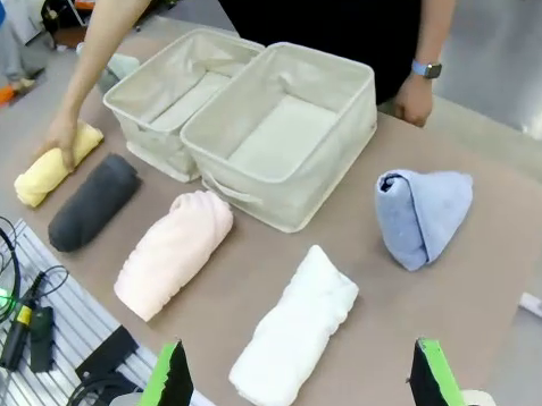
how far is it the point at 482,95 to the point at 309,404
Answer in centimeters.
The straight-line distance between the point at 482,95 and the point at 309,404 is 200.2 cm.
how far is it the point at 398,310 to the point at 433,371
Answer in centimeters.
The straight-line distance between the point at 398,310 and the point at 433,371 is 48.2 cm.
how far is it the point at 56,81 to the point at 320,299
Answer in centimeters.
The straight-line distance between the point at 56,81 and the point at 320,299 is 299.0 cm.
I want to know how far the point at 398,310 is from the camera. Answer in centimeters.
From the lens, the point at 398,310 is about 56.1 cm away.
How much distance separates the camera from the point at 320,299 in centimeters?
From the lens, the point at 320,299 is about 52.5 cm away.
